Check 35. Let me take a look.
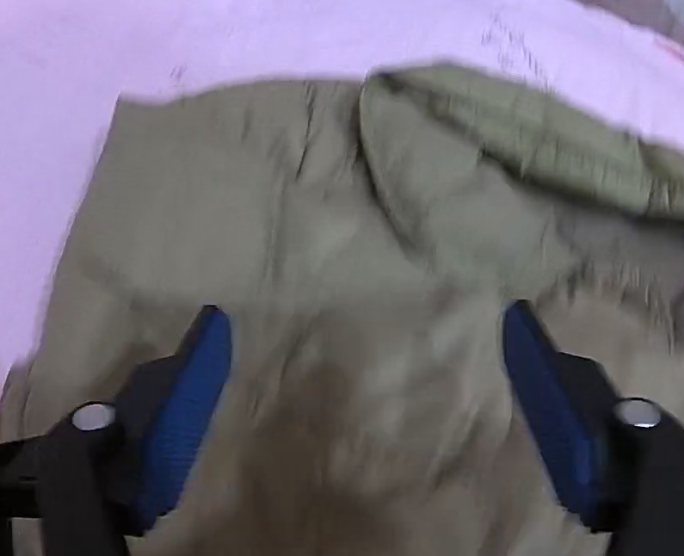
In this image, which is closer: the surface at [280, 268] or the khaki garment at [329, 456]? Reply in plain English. It looks like the khaki garment at [329, 456] is nearer.
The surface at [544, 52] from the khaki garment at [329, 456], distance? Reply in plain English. 29.0 cm or so.
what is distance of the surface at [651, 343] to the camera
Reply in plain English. Estimated at 21.9 cm.
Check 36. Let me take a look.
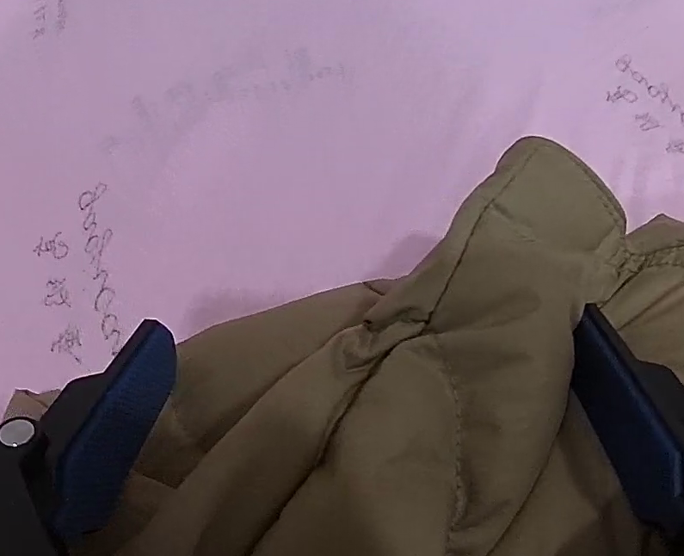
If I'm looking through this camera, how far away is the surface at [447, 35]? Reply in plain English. Maybe 20.5 cm.
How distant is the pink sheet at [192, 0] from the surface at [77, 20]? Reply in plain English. I get 6.7 cm.
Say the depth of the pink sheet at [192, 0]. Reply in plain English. Its depth is about 22.8 cm.
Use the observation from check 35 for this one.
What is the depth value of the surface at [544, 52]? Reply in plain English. About 31.6 cm from the camera.
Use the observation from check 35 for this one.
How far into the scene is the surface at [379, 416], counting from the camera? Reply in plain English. That's 18.7 cm.
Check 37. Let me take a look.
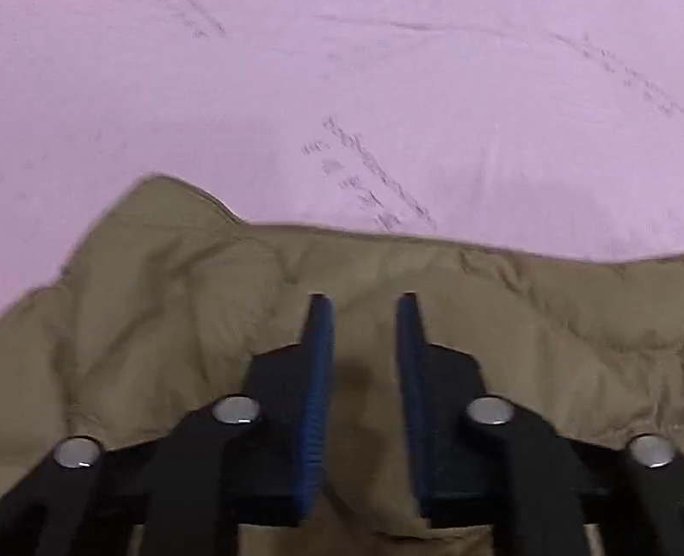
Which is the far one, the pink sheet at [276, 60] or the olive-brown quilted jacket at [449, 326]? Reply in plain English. The pink sheet is further away.
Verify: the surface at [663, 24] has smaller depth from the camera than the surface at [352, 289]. no
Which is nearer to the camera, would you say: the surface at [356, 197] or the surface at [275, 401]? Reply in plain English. That's the surface at [275, 401].
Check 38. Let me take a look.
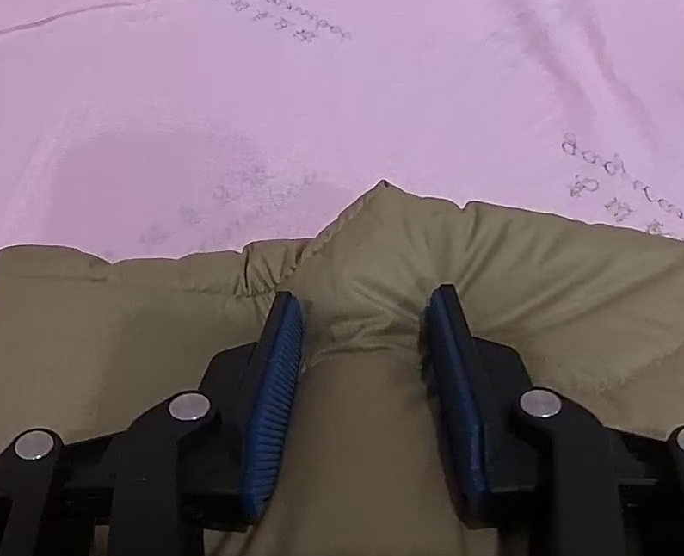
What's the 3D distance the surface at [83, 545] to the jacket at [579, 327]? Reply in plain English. About 11.9 cm.
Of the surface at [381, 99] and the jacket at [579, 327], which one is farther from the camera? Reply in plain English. The farther one is the surface at [381, 99].
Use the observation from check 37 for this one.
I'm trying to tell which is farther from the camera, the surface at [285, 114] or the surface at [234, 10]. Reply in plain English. I think the surface at [234, 10].
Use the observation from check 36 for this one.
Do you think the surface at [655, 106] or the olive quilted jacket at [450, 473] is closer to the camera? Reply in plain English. That would be the olive quilted jacket at [450, 473].
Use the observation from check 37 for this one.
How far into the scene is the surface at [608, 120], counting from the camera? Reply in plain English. Estimated at 30.2 cm.
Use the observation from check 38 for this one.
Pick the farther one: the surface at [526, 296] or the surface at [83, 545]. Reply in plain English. The surface at [526, 296] is farther.
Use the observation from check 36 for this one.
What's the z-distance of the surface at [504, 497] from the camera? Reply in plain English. Around 10.2 cm.
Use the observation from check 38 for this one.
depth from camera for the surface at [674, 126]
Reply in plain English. 21.1 cm, roughly.
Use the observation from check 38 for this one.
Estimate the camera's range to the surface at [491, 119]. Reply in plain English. It's roughly 22.0 cm from the lens.
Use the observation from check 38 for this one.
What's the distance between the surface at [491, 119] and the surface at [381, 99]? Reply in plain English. I get 5.1 cm.
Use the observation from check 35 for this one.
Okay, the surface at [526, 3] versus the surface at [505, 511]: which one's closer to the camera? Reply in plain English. The surface at [505, 511], it seems.
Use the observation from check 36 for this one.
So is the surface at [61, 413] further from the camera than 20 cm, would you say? no
